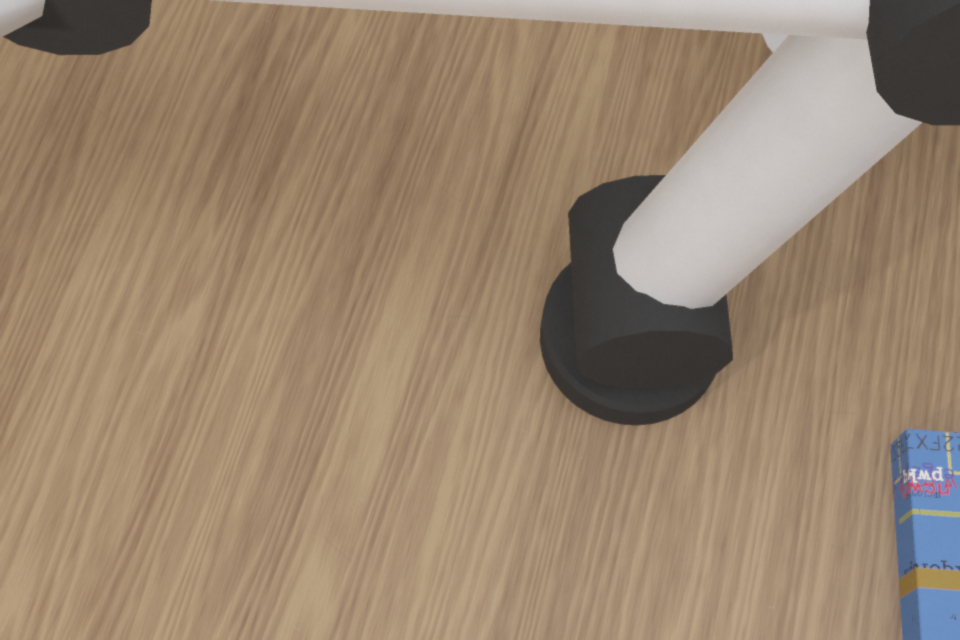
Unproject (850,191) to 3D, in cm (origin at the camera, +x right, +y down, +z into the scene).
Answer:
(28.4, -9.8, 98.6)

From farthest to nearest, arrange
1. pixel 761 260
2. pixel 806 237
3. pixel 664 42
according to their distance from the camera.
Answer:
1. pixel 664 42
2. pixel 806 237
3. pixel 761 260

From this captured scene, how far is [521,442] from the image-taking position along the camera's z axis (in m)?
0.899

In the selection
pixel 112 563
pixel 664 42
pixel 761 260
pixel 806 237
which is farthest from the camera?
pixel 664 42

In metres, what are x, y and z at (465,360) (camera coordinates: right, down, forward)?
(-0.010, 0.029, 0.923)

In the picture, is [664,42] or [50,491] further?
[664,42]

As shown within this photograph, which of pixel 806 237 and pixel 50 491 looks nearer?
pixel 50 491

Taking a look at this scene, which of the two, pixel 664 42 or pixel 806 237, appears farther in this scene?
pixel 664 42

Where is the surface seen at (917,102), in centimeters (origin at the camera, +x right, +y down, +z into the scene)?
(18.8, -9.3, 55.3)

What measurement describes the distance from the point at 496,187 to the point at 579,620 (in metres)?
0.331

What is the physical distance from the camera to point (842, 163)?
631 millimetres

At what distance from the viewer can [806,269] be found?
958mm

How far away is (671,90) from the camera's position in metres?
1.019

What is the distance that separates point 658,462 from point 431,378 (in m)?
0.170

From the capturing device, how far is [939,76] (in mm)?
535

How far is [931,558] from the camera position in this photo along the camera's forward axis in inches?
32.87

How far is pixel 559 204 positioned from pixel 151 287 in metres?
0.309

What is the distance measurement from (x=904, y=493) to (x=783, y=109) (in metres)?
0.353

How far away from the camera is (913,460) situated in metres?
0.861

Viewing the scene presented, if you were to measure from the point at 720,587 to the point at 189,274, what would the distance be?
0.439 metres

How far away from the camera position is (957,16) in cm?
49.8

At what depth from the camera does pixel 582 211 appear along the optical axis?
0.836 m

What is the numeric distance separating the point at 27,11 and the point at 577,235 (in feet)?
1.175
